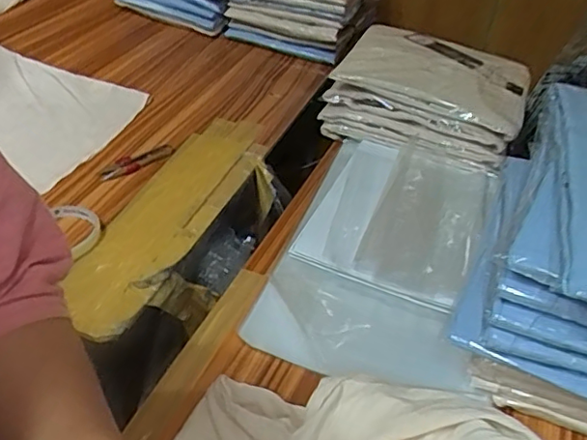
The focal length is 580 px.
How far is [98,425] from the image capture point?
0.26 m

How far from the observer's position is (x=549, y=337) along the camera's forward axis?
434 millimetres

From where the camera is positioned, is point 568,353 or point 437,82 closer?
point 568,353

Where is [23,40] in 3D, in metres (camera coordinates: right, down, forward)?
(-0.544, -0.362, 1.172)

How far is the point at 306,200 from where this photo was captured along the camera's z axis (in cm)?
73.1

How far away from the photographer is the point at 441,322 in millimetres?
564

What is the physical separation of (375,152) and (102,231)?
0.37m

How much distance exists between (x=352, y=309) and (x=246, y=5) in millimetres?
649

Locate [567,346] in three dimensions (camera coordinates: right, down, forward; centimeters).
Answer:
(20.3, 9.4, 43.1)

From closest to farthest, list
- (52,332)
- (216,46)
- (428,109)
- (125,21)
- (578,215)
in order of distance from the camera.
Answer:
1. (52,332)
2. (578,215)
3. (428,109)
4. (216,46)
5. (125,21)

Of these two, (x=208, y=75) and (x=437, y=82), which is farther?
(x=208, y=75)

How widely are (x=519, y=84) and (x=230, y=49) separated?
493 millimetres

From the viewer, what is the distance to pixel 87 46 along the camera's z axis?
1160 millimetres

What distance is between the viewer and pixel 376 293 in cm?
59.9

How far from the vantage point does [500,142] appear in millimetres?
744

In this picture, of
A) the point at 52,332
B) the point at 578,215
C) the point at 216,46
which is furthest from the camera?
the point at 216,46

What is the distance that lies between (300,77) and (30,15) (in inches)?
23.30

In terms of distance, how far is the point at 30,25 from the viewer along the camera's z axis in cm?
116.7

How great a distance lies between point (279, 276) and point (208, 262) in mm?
158

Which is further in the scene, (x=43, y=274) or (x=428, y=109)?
(x=428, y=109)

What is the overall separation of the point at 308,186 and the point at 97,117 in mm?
314

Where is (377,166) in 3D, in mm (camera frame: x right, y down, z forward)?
(112, -70, 769)

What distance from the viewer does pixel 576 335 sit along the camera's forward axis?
0.43 m
